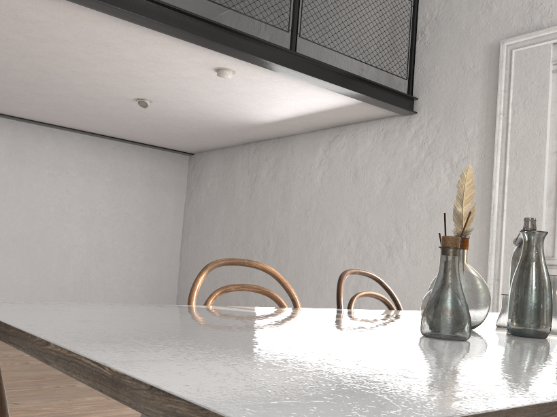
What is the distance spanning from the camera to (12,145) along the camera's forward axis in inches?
290

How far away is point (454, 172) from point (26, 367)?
3860mm

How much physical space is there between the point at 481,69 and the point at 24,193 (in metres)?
5.44

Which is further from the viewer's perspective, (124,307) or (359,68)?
(359,68)

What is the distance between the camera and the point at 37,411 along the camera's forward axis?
3319 millimetres

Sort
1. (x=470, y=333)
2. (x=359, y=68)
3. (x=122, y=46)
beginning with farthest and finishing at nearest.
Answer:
(x=359, y=68), (x=122, y=46), (x=470, y=333)

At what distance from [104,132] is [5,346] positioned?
10.7 ft

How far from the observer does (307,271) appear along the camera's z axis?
6.63m

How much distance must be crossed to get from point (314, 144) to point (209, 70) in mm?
2117

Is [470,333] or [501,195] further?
[501,195]

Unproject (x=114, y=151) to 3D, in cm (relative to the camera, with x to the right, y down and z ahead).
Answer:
(-222, -78, 820)

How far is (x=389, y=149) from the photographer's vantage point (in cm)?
593

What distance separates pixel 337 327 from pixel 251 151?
21.4 feet

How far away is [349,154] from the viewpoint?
6.35 m

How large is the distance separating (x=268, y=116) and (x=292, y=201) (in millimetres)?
1134

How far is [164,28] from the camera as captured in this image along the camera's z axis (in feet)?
13.5

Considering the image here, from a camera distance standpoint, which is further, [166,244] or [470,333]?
[166,244]

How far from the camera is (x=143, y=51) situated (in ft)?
15.2

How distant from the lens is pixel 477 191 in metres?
5.11

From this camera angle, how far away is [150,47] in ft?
14.8

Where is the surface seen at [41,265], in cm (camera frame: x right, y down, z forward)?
(-297, 71, 753)

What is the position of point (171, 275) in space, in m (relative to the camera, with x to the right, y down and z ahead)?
(-1.54, 0.97, 8.69)

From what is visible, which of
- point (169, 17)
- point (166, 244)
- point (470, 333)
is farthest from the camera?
point (166, 244)
